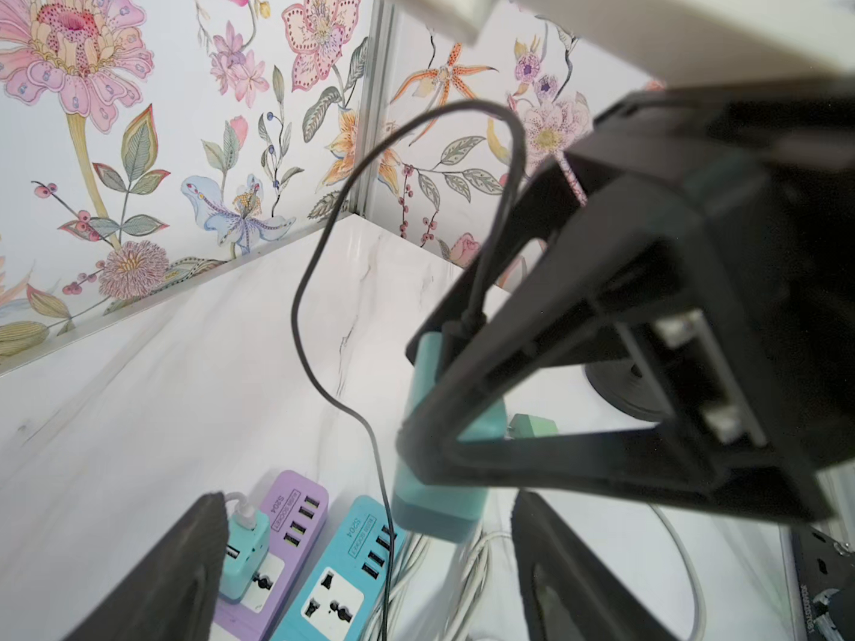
Operator: If the robot's leftward approach in the camera view was meant to end in line with the purple power strip at (294, 503), which error did it make, overshot or stopped short?
Robot: stopped short
Operator: Does the purple power strip at (294, 503) fall inside the right half of the frame?
Robot: no
